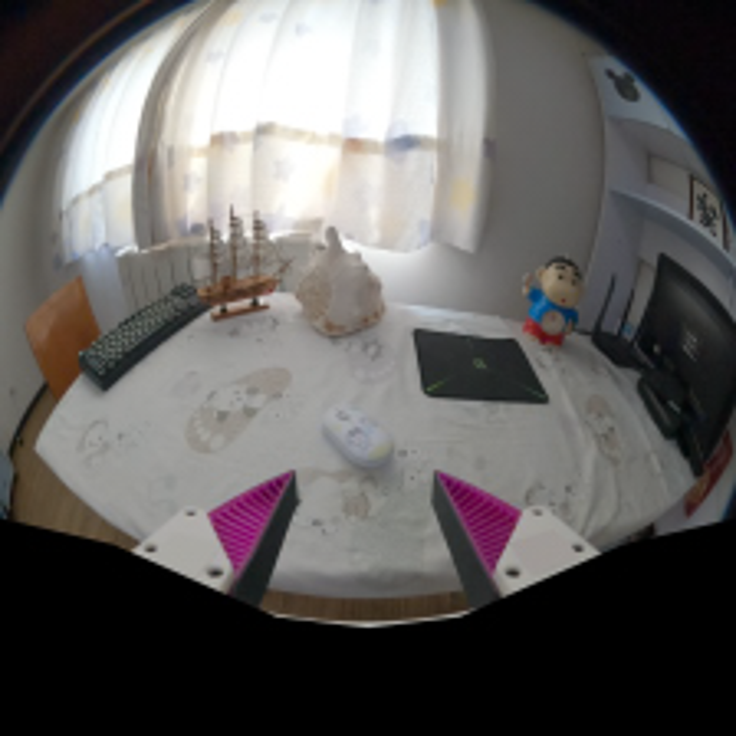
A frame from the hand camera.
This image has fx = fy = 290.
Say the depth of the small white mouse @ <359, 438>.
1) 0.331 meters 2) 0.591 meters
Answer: 1
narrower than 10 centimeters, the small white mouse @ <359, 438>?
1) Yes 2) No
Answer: 1
